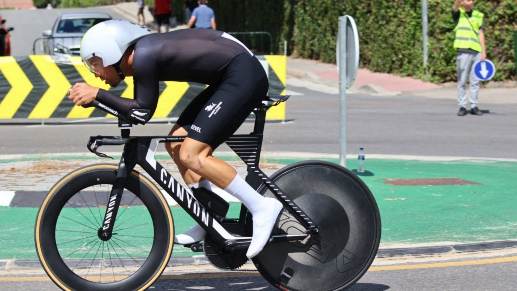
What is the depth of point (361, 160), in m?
8.69
